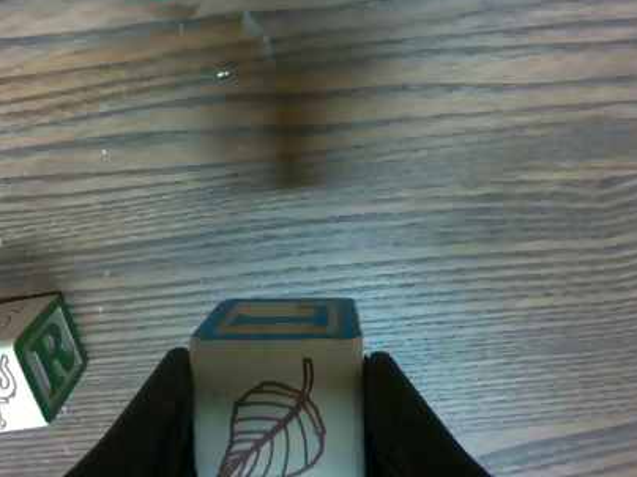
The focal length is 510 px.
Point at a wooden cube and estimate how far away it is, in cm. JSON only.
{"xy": [275, 348], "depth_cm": 8.3}
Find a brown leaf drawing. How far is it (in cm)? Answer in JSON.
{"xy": [278, 428], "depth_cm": 8.4}
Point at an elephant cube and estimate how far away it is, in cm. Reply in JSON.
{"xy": [5, 364], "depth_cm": 14.3}
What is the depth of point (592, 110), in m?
0.145
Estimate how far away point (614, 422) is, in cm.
18.0
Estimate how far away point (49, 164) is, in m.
0.155
